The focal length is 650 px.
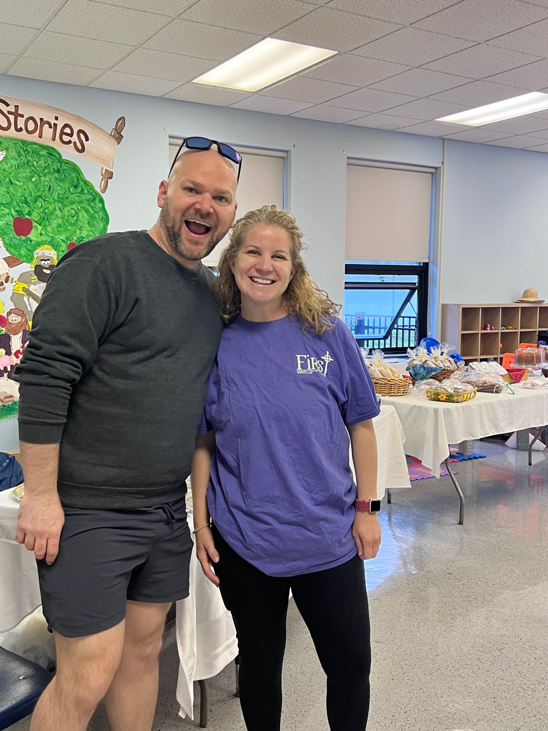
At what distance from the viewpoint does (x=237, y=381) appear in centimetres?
155

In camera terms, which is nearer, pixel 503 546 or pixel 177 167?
pixel 177 167

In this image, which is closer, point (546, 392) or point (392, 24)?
point (392, 24)

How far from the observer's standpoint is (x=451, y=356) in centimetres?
468

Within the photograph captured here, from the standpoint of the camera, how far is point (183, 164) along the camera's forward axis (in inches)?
63.4

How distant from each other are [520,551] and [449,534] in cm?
41

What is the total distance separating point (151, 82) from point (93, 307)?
386 cm

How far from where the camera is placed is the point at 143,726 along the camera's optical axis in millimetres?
1658

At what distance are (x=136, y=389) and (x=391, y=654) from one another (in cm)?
166

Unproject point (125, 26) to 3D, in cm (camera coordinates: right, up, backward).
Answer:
(-83, 190, -367)

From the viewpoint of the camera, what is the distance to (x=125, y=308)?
1460mm

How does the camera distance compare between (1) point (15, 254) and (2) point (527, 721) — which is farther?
(1) point (15, 254)

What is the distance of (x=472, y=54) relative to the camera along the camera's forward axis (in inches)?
165

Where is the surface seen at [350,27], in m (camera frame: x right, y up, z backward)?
(0.44, 1.93, -3.73)

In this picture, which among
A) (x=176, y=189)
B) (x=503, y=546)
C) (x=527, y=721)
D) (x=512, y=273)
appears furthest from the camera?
(x=512, y=273)

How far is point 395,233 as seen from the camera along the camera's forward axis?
258 inches

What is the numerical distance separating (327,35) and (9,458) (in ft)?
9.77

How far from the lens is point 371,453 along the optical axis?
165cm

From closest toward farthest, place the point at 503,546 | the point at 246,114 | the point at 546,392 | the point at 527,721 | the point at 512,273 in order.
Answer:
1. the point at 527,721
2. the point at 503,546
3. the point at 546,392
4. the point at 246,114
5. the point at 512,273

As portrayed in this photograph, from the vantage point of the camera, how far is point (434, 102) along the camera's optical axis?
17.3 ft

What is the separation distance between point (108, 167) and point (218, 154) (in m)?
3.68

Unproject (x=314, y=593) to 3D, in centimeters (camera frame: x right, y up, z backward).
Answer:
(9, -53, -150)

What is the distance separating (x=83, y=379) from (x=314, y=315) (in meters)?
0.56
